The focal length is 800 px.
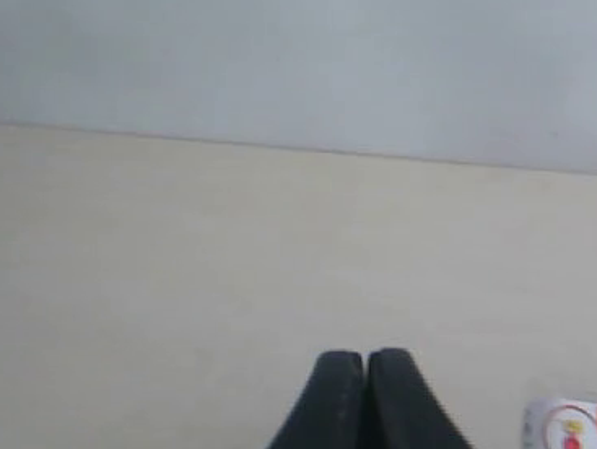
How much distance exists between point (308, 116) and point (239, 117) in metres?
0.08

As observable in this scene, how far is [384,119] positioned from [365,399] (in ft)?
2.29

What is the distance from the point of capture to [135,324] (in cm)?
74.1

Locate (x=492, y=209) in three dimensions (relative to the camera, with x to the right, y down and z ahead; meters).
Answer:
(0.184, -0.015, 0.751)

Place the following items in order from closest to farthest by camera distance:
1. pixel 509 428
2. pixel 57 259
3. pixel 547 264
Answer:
pixel 509 428
pixel 547 264
pixel 57 259

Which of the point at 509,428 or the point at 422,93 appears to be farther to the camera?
the point at 422,93

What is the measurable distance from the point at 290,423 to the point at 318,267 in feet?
2.13

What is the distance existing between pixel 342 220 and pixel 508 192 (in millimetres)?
163

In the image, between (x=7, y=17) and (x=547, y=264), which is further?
(x=7, y=17)

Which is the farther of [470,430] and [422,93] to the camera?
[422,93]

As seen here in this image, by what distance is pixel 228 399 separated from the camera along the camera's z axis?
0.66 m

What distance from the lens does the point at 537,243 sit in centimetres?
71.0

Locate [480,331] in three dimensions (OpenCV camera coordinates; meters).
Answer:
(0.150, 0.088, 0.657)

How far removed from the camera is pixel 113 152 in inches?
36.93

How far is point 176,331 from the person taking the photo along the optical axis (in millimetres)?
725

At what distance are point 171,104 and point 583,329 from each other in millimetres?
486

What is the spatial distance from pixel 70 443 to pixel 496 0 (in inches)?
19.37

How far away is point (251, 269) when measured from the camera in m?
0.76

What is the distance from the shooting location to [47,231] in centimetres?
85.7

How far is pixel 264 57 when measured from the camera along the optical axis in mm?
774

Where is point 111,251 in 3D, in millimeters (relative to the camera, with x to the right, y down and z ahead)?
(-185, 26, 817)

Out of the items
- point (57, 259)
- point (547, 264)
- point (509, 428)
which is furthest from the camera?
point (57, 259)

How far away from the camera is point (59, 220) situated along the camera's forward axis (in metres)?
0.87
